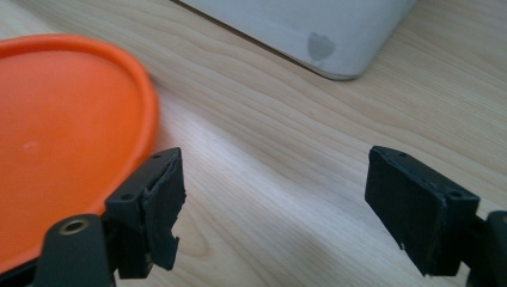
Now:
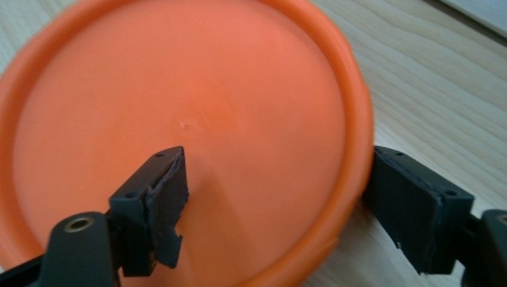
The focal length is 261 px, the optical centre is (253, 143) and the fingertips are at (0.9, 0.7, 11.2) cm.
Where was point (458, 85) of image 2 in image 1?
[245, 84]
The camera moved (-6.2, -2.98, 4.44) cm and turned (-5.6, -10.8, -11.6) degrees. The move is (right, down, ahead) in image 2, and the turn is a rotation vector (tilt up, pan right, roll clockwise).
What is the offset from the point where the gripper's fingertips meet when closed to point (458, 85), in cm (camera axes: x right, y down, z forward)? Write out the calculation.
Match in image 1: (245, 84)
Lens distortion: small
With the camera's turn undone = (245, 84) rotated by (5.6, 10.8, 11.6) degrees = (310, 60)
Shift in x = 310 - 458 = -148 px
Pixels from centre = 310 - 253 = 57 px
Depth = (focal length · move right - pixels from centre · move ahead) / shift = (261 · (-6.2) - 57 · 4.44) / (-148) = (-1618.2 - 253.08) / (-148) = -1871.28 / (-148) = 12.6 cm
Right of the camera = (x - centre x) · depth / focal length = (458 - 253) · 12.6 / 261 = 9.9 cm
Down from the camera = (y - centre y) · depth / focal length = (85 - 143) · 12.6 / 261 = -2.8 cm
From the fingertips = (right, down, depth) - fingertips = (9.9, -2.8, 12.6) - (0.9, 0.7, 11.2) = (9.0, -3.5, 1.4) cm
Between the fingers? no
